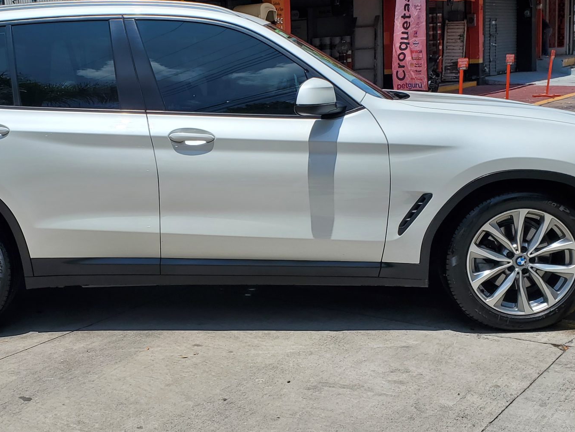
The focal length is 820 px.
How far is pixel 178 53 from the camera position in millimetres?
4593

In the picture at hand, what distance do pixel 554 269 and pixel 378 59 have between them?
60.4 ft

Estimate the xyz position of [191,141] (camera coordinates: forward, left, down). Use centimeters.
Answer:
(442, 52, -41)

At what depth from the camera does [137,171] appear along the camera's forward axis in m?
4.44

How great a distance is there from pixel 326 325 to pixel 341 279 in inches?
16.4

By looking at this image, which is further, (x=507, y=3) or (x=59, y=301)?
(x=507, y=3)

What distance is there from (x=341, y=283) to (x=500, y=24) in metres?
27.3

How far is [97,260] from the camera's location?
4.57m

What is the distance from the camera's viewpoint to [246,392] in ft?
12.9

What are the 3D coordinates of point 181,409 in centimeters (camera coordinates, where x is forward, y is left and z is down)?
(376, 49, 89)

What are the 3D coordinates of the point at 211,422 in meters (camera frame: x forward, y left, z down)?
(3.63, 0.34, 0.92)

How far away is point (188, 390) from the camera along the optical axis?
13.0 feet

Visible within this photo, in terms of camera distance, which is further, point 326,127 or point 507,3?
point 507,3

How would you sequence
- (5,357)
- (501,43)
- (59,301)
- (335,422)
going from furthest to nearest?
(501,43) → (59,301) → (5,357) → (335,422)

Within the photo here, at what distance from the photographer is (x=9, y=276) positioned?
461cm

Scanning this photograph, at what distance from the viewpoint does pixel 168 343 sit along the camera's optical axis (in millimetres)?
4593

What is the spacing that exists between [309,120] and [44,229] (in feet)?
5.27

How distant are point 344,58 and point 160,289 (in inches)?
683

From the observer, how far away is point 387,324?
4.91m

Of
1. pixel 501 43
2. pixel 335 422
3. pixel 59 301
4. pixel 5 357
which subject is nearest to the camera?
pixel 335 422

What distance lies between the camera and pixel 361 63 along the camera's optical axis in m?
22.6

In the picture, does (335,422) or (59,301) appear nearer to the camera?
(335,422)

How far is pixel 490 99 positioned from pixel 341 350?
6.02 feet
